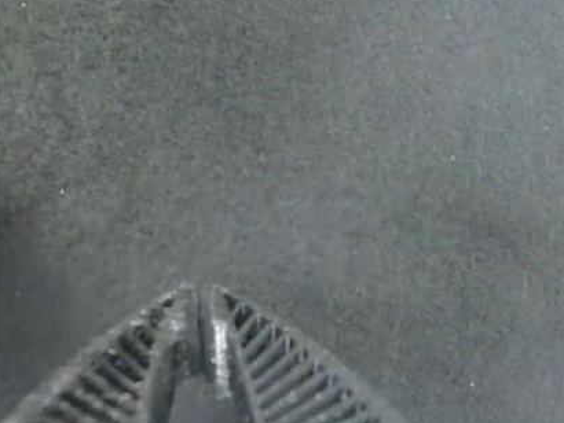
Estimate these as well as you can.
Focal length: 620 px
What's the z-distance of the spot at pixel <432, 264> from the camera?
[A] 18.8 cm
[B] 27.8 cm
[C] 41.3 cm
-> A
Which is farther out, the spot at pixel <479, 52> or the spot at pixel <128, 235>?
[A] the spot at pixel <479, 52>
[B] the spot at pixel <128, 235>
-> A
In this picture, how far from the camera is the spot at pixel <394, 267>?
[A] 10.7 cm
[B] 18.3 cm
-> B
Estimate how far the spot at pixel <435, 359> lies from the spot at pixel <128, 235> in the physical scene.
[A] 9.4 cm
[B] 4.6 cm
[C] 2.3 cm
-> A
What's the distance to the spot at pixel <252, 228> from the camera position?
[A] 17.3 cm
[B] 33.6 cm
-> A
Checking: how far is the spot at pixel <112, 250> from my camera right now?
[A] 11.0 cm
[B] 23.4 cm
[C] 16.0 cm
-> C
